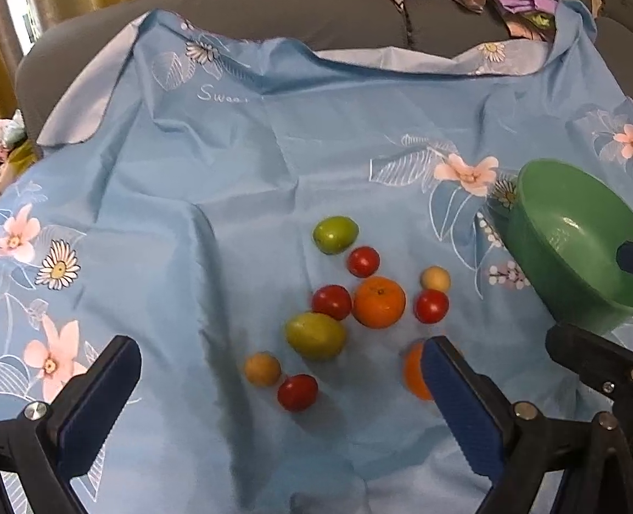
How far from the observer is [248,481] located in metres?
0.177

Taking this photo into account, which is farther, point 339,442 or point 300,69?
point 300,69

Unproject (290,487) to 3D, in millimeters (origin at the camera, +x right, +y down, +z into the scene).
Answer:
(-12, 144, 174)

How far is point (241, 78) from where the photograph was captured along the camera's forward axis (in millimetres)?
485

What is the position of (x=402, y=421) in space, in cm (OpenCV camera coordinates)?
(6.5, 12.0, 22.2)

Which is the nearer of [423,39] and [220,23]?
[220,23]

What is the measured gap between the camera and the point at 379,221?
34.2 cm

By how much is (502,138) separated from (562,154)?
15.0 cm

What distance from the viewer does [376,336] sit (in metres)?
0.267

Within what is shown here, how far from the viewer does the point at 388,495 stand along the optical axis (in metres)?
0.166

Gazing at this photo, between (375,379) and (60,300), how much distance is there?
0.958 ft

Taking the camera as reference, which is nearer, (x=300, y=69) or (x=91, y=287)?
(x=91, y=287)

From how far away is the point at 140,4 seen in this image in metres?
0.400

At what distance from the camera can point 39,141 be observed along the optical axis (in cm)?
41.1

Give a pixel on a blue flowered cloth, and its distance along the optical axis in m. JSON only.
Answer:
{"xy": [229, 170], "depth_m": 0.340}

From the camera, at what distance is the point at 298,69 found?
0.497 meters

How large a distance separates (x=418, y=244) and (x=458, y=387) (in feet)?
0.823

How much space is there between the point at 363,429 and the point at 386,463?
34 mm
